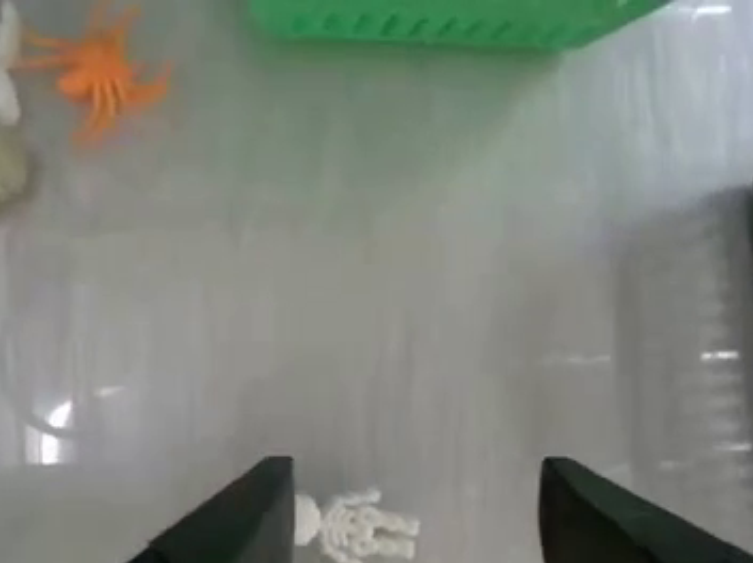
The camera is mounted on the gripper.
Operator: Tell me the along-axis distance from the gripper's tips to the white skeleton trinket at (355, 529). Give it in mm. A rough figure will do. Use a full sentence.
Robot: Counting only the direction the gripper points, the white skeleton trinket at (355, 529) is ahead of the jaw tips by 43 mm.
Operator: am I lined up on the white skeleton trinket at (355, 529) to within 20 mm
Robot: No.
